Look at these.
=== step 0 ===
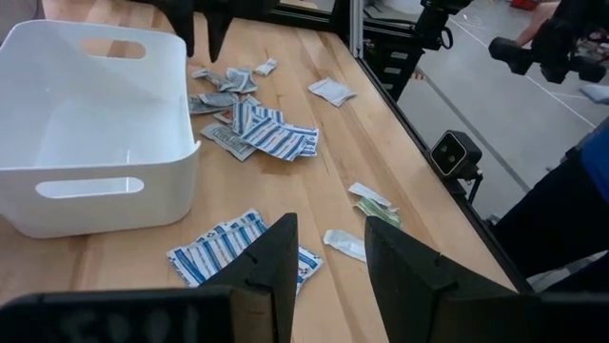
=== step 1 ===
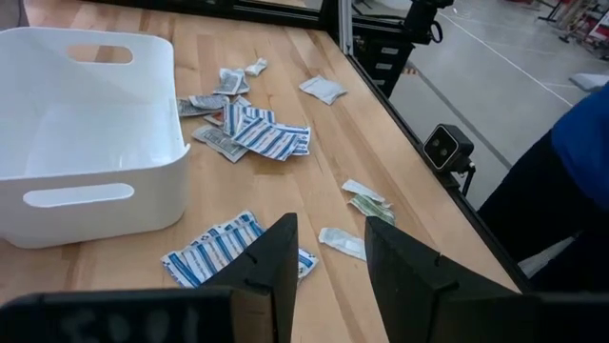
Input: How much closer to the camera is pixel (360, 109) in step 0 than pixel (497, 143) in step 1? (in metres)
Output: 1.75 meters.
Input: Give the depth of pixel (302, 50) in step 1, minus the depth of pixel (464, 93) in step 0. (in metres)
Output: -2.17 meters.
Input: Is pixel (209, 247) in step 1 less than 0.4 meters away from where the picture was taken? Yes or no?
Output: Yes.
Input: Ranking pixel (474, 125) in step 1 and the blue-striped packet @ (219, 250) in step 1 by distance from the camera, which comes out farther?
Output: Pixel (474, 125) in step 1.
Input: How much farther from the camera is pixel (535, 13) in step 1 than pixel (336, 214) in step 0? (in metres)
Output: 4.05 meters.
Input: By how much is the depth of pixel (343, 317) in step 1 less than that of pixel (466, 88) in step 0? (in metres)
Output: 2.60 meters.
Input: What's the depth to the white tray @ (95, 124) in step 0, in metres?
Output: 0.31 meters.
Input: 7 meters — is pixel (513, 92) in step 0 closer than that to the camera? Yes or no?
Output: Yes.
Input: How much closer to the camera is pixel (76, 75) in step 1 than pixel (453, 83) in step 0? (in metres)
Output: 2.53 meters.
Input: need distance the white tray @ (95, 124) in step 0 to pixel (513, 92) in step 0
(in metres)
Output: 3.62 meters.
